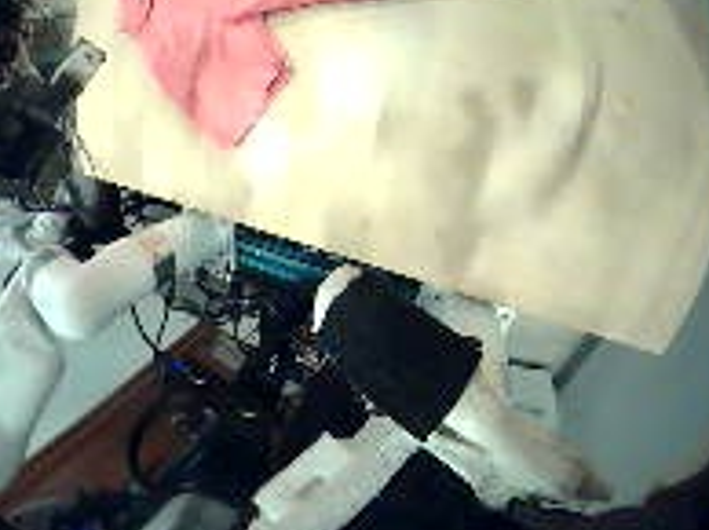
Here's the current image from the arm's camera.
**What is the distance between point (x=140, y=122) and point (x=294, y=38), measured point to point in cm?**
33.1cm

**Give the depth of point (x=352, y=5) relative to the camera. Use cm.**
21.5cm

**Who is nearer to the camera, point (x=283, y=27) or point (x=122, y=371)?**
point (x=283, y=27)

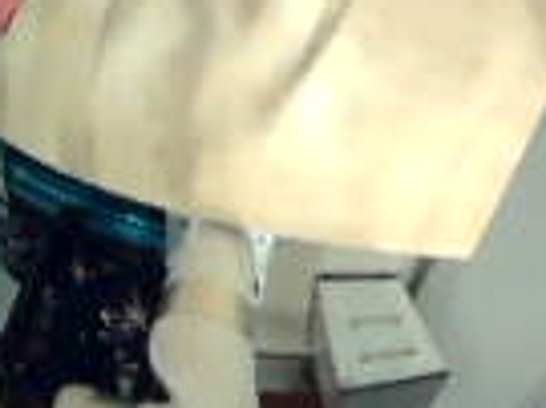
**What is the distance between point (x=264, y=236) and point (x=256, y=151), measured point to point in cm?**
12.8cm

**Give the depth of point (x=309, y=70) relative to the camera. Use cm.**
28.3cm

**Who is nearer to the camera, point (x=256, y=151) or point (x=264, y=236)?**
point (x=256, y=151)

